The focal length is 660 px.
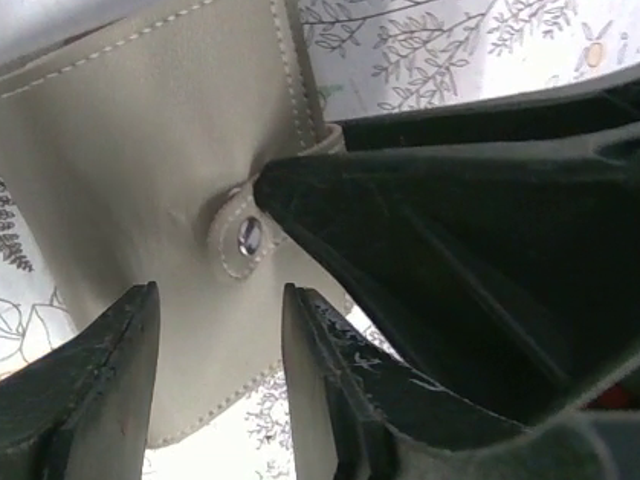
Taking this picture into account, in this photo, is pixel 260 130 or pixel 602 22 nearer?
pixel 260 130

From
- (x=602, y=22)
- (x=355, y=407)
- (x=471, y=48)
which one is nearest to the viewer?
(x=355, y=407)

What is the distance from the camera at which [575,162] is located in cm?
12.0

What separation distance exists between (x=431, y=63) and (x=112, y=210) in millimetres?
116

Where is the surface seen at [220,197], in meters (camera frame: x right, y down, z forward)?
(-0.024, -0.010, 0.154)

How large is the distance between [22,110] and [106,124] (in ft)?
0.055

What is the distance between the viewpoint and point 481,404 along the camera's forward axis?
138 millimetres

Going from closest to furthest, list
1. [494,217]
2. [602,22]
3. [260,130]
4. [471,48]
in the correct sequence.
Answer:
[494,217] < [260,130] < [471,48] < [602,22]

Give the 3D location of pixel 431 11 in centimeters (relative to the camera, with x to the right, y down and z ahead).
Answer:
(3.3, -6.9, 20.0)

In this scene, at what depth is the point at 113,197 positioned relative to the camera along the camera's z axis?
137 mm

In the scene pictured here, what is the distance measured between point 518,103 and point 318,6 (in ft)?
0.188

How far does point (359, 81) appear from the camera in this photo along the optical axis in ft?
0.630

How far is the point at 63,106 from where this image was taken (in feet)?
0.407

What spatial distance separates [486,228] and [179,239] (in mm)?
68

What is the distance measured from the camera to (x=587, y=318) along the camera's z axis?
132 mm

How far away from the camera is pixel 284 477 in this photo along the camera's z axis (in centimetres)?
23.0

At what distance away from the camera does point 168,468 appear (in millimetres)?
195

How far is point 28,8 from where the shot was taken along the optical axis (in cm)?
12.9

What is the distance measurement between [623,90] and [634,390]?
2.62 inches

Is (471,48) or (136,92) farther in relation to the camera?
(471,48)

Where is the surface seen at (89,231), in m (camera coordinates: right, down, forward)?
(-0.050, -0.002, 0.137)

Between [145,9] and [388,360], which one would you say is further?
[145,9]
